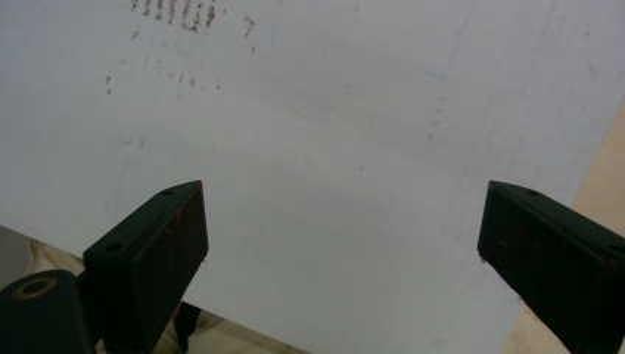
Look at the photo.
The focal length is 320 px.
The distance from the camera to point (376,210) is 11 inches.
The straight-line distance between point (39,140) and point (498,83) is 16 inches.
The range from the camera to point (498,83) is 10 inches.
The Euclidean distance from point (438,217) to point (504,42) measures 6 inches.
The distance between the lens and point (39,140) is 12 inches.
The depth of point (438,217) is 10 inches.
The Euclidean distance from point (295,44) to point (376,210) measures 6 inches.
